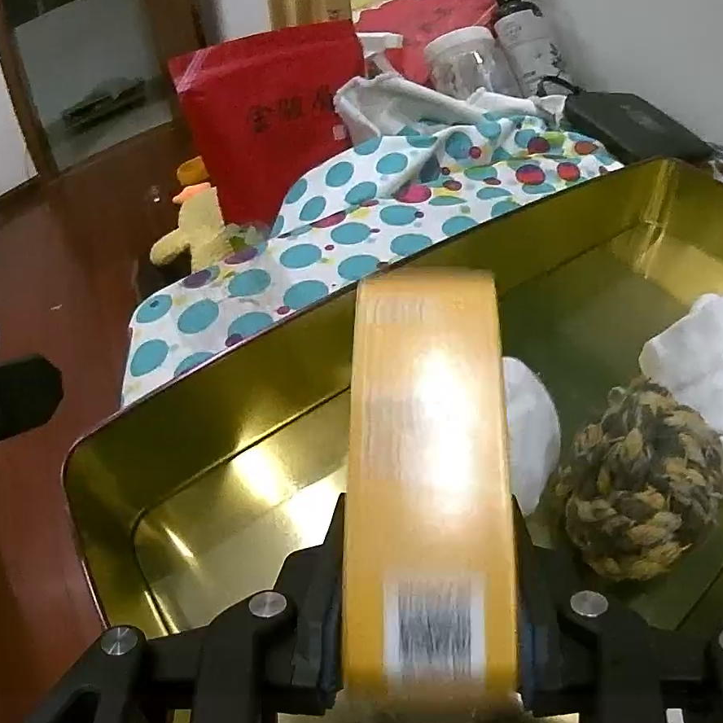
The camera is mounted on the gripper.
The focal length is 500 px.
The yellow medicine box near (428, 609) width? 2.8 centimeters
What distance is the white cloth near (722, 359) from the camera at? 15.3 centimeters
